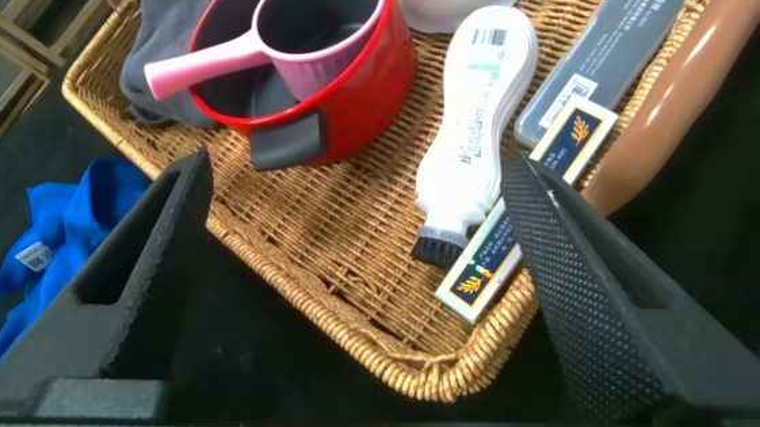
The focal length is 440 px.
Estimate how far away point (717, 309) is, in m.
0.188
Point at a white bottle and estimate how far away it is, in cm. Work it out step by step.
Position in the image: (491, 61)
Opposite edges: (432, 264), (506, 7)
Apparent span = √((506 - 432)² + (264 - 7)²) = 267 px
Real span ≈ 14.5 cm
Depth = focal length · real span / apparent span = 440 · 14.5 / 267 = 23.9 cm
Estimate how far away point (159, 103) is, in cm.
37.5
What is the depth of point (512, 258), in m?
0.168
